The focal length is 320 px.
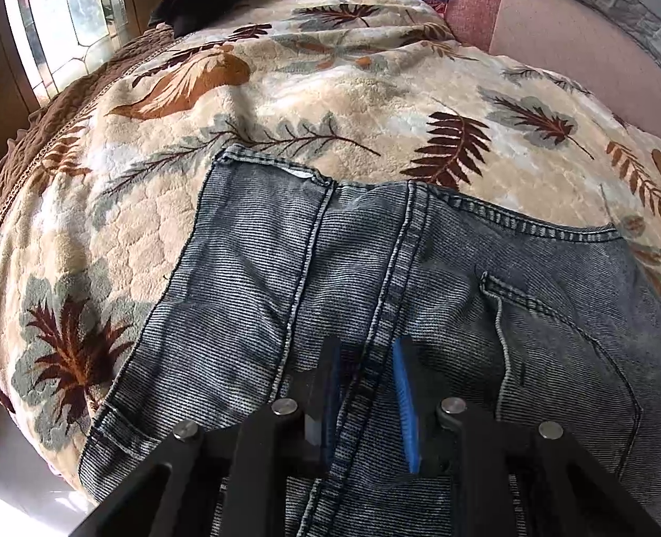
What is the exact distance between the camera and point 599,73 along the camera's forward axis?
13.97 inches

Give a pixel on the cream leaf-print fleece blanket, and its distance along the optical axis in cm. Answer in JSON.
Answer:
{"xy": [313, 75], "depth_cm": 28.4}

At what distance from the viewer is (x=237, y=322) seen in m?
0.134

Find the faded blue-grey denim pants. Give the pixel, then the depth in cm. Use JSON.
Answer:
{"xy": [271, 280], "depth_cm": 14.3}

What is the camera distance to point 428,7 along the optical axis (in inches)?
16.70

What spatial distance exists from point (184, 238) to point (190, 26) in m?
0.464

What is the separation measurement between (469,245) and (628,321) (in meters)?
0.143

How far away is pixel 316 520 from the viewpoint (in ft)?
0.294

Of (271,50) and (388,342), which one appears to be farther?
(271,50)

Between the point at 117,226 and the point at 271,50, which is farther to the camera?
the point at 271,50

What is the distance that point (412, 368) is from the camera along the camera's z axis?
0.096 metres

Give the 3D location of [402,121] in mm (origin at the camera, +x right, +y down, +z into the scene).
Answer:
(61, -129, 258)

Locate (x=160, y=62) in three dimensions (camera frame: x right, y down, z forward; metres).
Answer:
(-0.243, -0.278, 0.332)

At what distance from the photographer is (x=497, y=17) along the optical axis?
0.387 meters

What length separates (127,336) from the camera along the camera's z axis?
15.4 cm

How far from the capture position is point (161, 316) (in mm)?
135

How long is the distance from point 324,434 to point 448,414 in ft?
0.103

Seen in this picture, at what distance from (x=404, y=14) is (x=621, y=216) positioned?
1.454 feet

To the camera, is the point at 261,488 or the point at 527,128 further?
the point at 527,128
